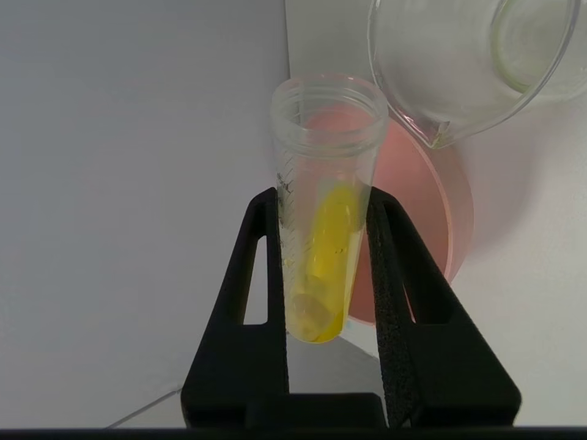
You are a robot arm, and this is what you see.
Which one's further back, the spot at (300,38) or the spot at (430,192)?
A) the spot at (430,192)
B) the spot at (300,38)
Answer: B) the spot at (300,38)
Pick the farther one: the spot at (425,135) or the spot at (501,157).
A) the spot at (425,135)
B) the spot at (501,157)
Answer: B) the spot at (501,157)
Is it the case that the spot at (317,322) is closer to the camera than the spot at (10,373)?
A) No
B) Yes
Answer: B) Yes
